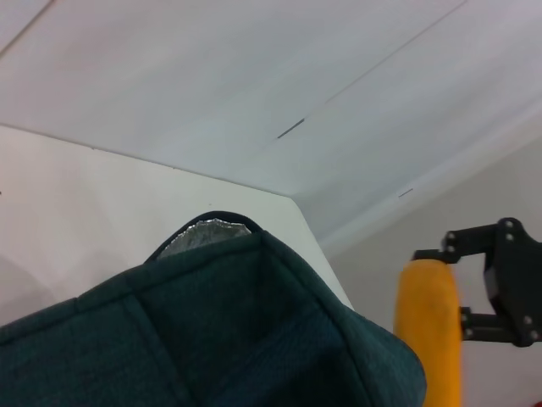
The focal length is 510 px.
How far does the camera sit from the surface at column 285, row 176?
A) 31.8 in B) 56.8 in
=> A
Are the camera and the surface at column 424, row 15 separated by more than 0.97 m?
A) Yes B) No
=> B
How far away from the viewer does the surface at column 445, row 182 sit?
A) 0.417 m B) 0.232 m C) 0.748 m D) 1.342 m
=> D
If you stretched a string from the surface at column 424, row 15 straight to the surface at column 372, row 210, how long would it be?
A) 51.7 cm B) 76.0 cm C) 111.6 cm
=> B
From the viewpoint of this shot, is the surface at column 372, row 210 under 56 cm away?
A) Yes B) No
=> B
